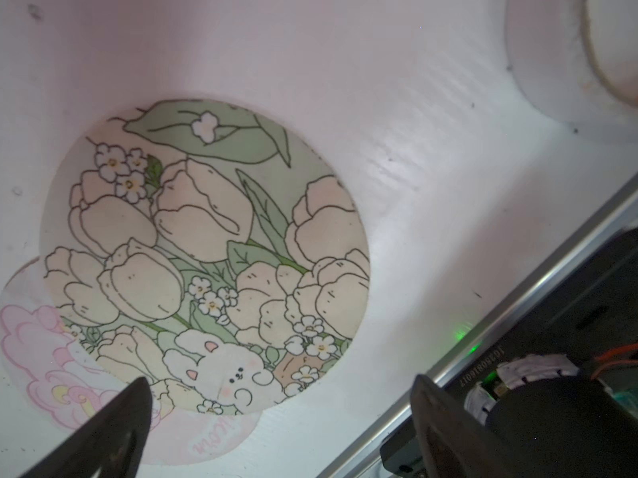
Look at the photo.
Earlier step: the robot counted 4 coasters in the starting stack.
For this image, is the camera closer to the pink cloud coaster at <37, 351> or not, when compared with the tulip-print coaster at <203, 248>? Answer: No
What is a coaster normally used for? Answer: It goes under a cup or glass to protect the table.
Find out if the surface at <534, 287> is farther than 10 centimetres from the camera Answer: Yes
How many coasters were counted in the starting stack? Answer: 4 coasters
For the surface at <77, 358> and the surface at <343, 154>, whose distance to the camera is larger? Answer: The surface at <77, 358>
Judging by depth only, is the surface at <602, 412> nearer to the viewer than the surface at <552, 38>? Answer: No
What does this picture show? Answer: Two round printed coasters overlap on a white surface, with a white round object in the top corner and dark gripper fingers and electronics at the bottom.
